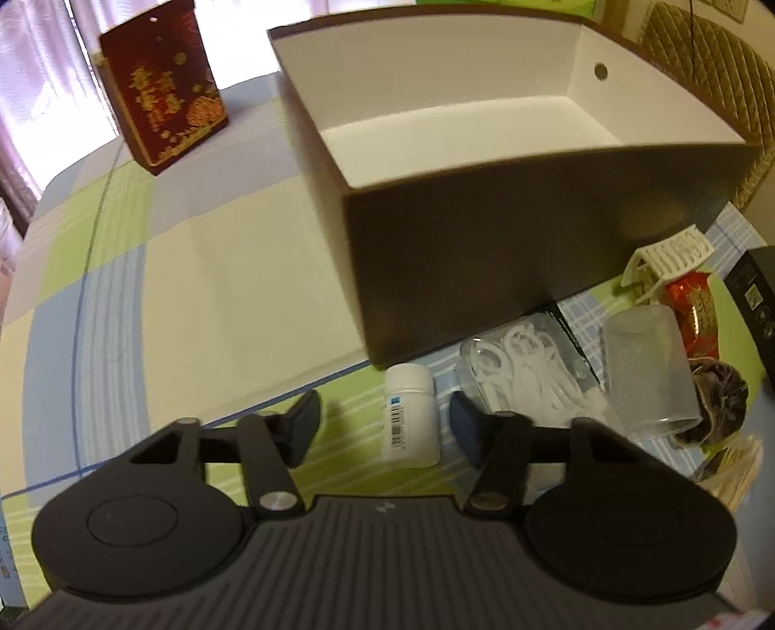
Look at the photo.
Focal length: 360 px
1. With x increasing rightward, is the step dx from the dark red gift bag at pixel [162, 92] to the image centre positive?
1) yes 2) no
1)
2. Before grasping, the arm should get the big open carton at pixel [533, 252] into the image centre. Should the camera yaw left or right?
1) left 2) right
2)
